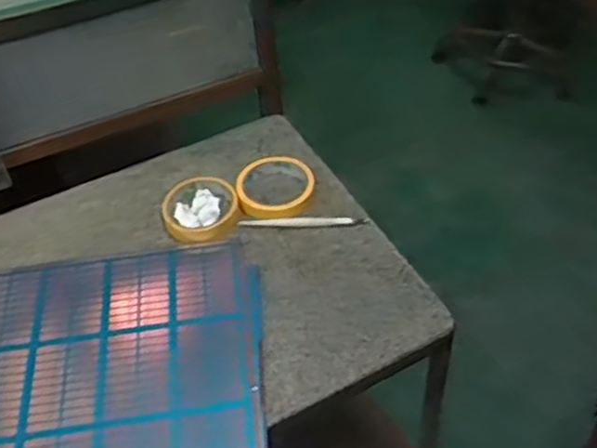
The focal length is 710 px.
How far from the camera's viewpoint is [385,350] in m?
0.72

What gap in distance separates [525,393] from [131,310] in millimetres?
891

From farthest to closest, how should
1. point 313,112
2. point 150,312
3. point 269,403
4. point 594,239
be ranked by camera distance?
point 313,112
point 594,239
point 150,312
point 269,403

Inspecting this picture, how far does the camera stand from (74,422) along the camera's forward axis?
68.7 cm

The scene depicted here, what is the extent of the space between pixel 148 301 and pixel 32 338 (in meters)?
0.12

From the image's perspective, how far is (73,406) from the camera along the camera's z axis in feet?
2.29

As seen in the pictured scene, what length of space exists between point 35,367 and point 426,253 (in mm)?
977

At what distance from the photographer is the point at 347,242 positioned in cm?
81.8

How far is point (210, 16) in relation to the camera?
84.6 centimetres

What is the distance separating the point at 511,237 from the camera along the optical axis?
145.7 centimetres

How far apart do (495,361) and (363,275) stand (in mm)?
708

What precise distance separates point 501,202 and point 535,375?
1.628ft

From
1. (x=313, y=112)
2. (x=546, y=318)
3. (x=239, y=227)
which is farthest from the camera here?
(x=313, y=112)

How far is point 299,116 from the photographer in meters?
2.02

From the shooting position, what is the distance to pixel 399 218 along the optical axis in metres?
1.63

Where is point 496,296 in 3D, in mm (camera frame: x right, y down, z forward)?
(386, 142, 1378)

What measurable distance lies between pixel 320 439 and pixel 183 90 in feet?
1.69

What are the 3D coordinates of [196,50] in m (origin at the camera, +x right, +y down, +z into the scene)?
(-0.123, -0.209, 0.869)

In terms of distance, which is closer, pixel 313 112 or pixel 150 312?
pixel 150 312

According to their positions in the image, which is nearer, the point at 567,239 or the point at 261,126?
the point at 261,126

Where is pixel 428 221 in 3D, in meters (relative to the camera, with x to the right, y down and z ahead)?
(0.288, -0.005, 1.570)

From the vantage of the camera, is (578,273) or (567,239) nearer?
(578,273)

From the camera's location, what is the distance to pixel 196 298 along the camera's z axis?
772 millimetres
